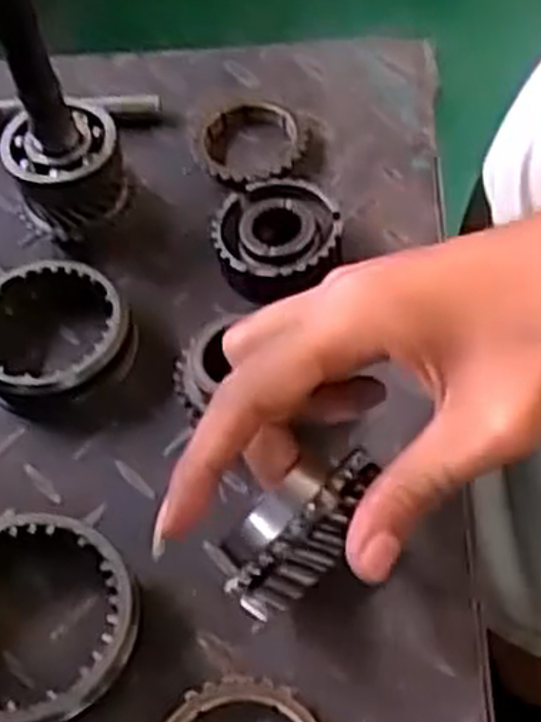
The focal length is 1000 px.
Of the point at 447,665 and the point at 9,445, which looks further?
the point at 9,445

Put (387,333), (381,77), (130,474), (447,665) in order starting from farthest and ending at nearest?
(381,77) → (130,474) → (447,665) → (387,333)

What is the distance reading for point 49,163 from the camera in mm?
459

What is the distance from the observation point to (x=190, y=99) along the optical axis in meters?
0.547

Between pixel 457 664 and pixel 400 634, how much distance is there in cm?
2.3

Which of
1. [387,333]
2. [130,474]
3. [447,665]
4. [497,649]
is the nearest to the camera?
[387,333]

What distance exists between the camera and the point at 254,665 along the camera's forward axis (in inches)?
14.06

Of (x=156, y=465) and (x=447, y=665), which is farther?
(x=156, y=465)

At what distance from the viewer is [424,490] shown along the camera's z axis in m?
0.306

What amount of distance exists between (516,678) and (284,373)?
1.701ft

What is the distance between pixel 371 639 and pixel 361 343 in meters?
0.121

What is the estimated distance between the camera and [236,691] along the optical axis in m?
0.342

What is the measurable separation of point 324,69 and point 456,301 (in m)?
0.277

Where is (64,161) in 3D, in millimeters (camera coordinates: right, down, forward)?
(-89, -86, 459)

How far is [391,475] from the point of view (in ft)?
1.021

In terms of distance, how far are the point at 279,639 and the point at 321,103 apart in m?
0.289

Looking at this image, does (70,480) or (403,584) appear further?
(70,480)

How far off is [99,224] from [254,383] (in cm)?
20.6

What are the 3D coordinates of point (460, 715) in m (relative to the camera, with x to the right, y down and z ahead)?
(0.067, 0.124, 0.337)

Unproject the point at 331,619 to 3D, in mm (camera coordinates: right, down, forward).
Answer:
(23, 95, 360)

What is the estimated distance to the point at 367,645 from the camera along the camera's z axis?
35.4 centimetres

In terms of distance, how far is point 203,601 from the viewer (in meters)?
0.374

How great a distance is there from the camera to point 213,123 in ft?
1.713
